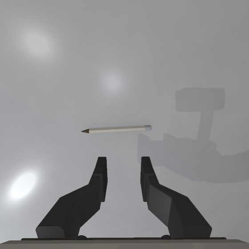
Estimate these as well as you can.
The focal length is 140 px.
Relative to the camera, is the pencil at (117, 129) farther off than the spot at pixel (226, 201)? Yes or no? no
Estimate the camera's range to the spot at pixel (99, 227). 0.276 m
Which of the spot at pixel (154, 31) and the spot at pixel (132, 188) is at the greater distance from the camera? the spot at pixel (132, 188)
